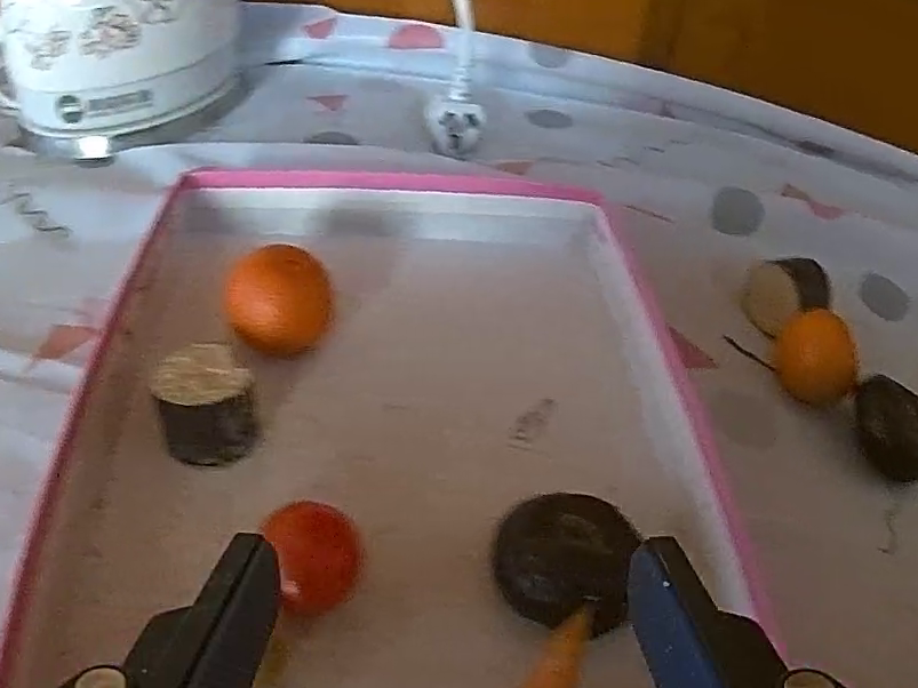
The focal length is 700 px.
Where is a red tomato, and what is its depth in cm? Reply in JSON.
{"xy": [318, 556], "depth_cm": 16.9}
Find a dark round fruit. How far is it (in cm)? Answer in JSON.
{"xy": [564, 565], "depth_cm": 17.3}
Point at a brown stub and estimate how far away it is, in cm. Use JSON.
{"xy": [207, 405], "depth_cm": 19.6}
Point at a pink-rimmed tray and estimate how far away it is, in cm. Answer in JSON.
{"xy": [572, 364], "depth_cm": 26.1}
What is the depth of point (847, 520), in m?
0.23
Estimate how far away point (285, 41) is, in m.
0.44
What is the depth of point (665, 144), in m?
0.41
